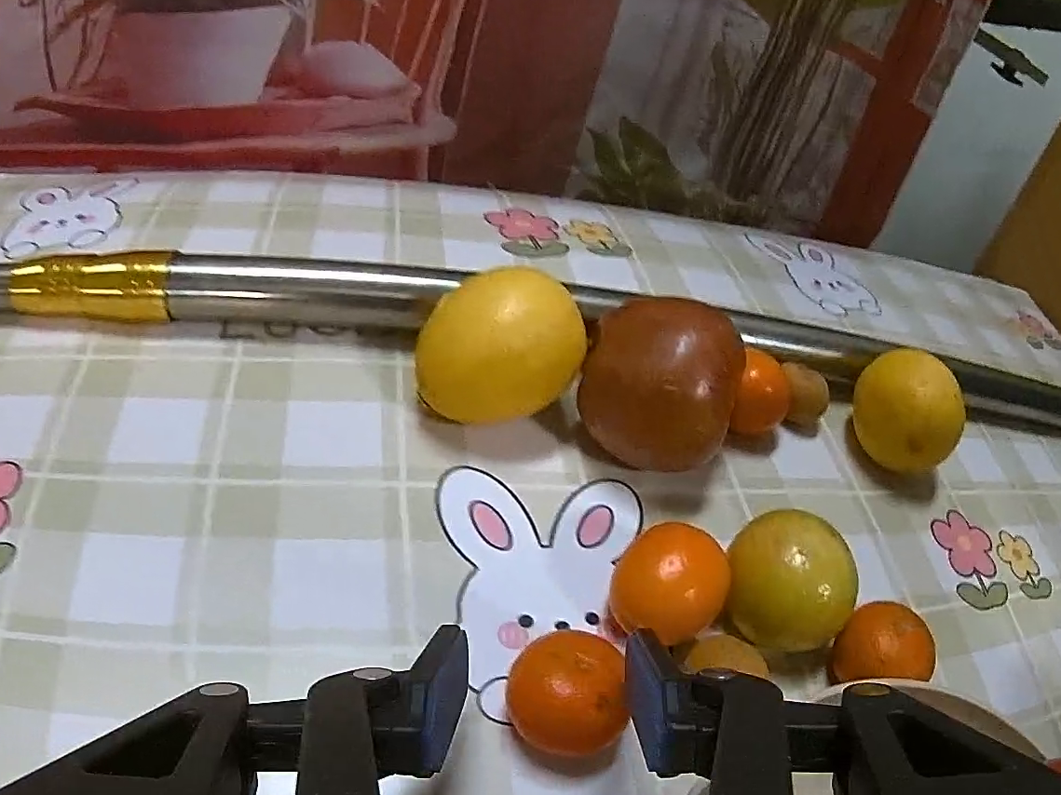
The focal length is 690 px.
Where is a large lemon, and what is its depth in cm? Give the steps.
Location: (500, 342)
Endpoints: (414, 366), (584, 325)
Size in the image = √((584 - 414)² + (366 - 325)²) = 175 px
Physical size ≈ 5.9 cm
Depth = focal length × physical size / size in the image = 690 × 5.9 / 175 = 23.3 cm
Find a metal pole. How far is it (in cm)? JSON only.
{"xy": [295, 290], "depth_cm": 25.1}
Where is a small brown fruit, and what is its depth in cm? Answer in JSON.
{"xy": [807, 393], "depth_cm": 28.8}
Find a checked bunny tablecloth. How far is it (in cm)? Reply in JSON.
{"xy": [137, 500], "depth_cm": 19.7}
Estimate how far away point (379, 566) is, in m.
0.207
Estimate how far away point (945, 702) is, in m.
0.178
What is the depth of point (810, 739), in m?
0.091
